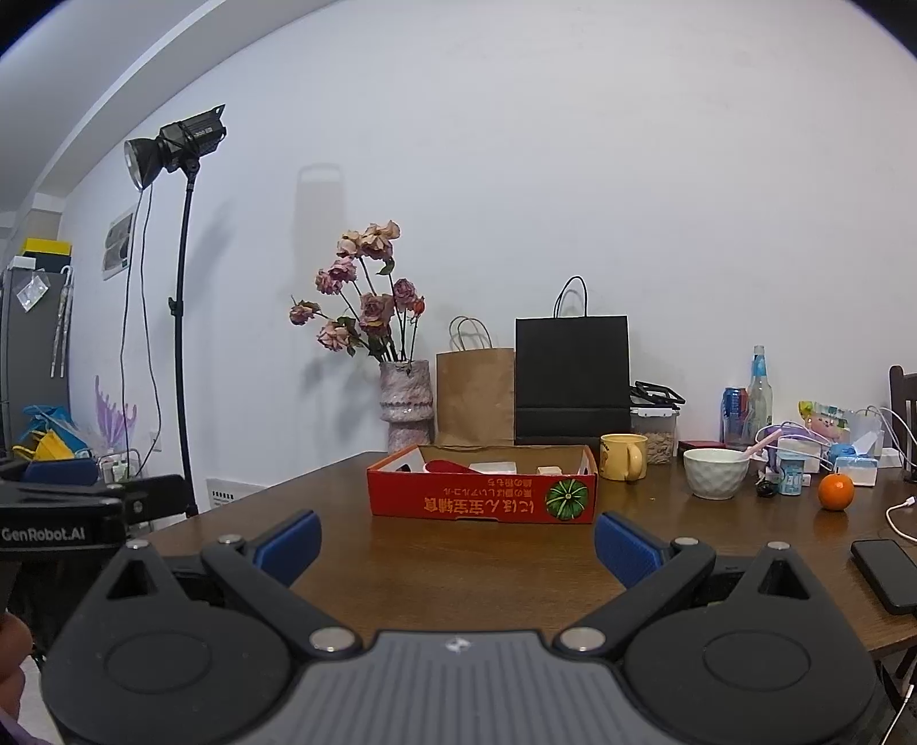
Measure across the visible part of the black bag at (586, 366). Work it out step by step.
Real span ≈ 25.3 cm
Edges: (515, 366), (629, 366)
Span in the image = 629 - 515 = 114 px
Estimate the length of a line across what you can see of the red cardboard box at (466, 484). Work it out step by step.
Real span ≈ 32.6 cm
Edges: (368, 484), (596, 484)
Span in the image = 596 - 368 = 228 px
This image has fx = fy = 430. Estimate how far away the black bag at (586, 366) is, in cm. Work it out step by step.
Distance from the camera = focal length * real span / span in the image = 430 * 25.3 / 114 = 95.4 cm
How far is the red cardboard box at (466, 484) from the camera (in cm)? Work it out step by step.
Distance from the camera = focal length * real span / span in the image = 430 * 32.6 / 228 = 61.5 cm
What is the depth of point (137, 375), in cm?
157.3
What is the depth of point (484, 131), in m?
1.01
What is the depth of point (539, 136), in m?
0.97
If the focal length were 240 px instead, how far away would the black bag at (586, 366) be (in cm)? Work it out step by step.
Distance from the camera = focal length * real span / span in the image = 240 * 25.3 / 114 = 53.3 cm
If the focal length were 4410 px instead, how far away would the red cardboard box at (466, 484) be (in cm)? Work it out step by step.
Distance from the camera = focal length * real span / span in the image = 4410 * 32.6 / 228 = 630.6 cm
